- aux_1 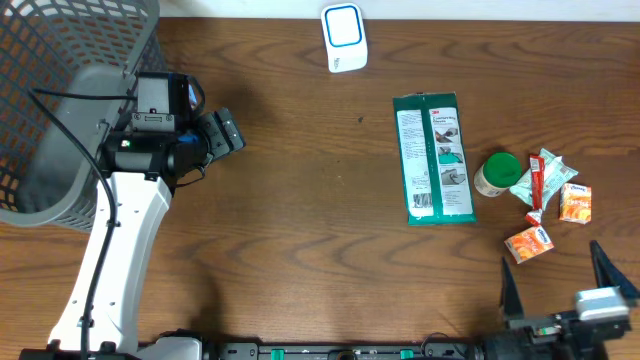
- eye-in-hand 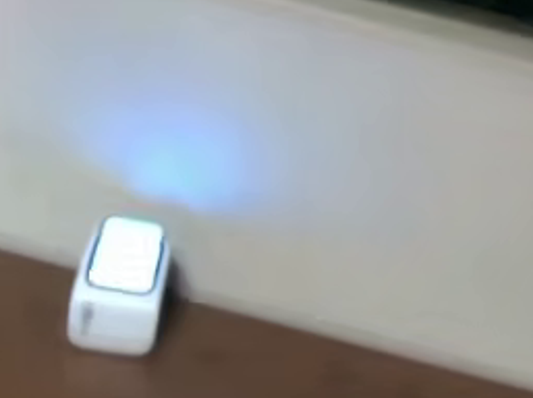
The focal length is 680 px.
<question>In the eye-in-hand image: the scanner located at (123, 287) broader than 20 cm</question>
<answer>no</answer>
